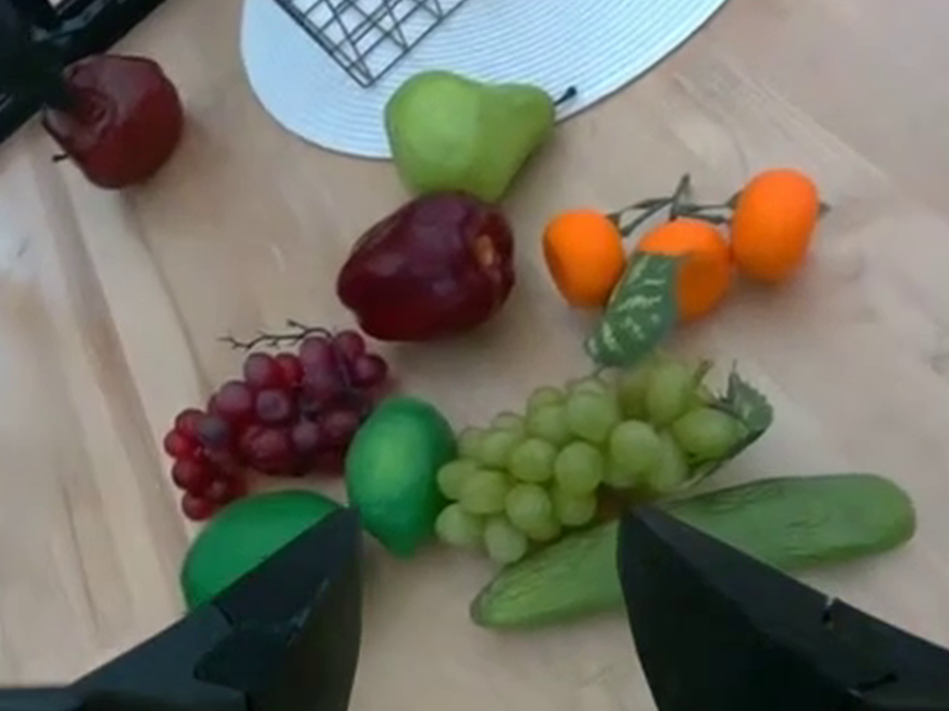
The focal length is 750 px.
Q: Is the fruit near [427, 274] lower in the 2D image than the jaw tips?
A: no
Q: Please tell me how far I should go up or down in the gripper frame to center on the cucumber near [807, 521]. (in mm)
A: 69 mm down
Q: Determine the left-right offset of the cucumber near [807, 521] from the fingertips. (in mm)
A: 121 mm to the right
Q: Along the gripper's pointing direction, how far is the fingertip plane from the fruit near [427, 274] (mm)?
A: 230 mm
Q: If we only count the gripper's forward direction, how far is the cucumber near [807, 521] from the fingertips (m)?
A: 0.126 m
